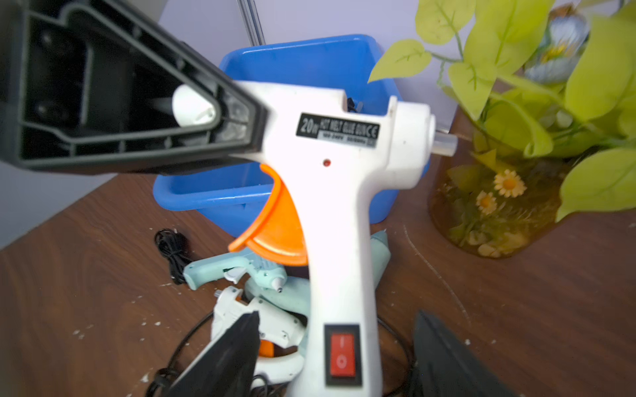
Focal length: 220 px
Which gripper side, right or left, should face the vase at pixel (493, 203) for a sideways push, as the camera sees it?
right

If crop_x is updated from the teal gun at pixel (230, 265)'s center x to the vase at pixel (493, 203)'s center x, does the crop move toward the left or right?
right

